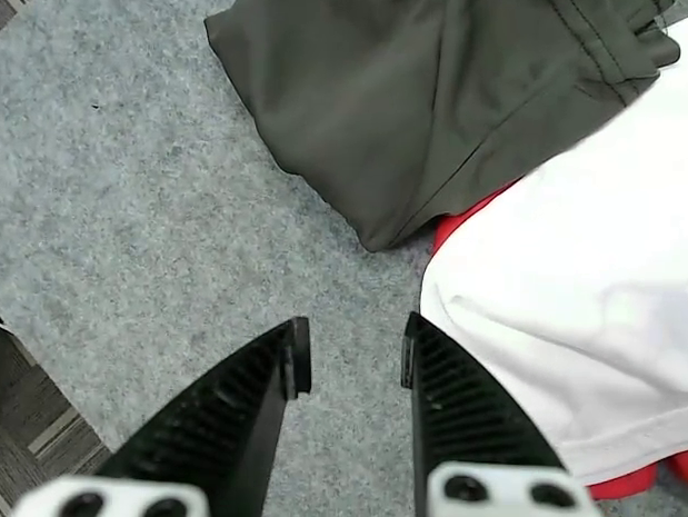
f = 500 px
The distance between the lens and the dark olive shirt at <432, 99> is nine inches.
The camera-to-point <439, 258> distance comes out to nine inches.
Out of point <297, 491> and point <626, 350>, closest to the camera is point <626, 350>.
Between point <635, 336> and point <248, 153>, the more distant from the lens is point <248, 153>.
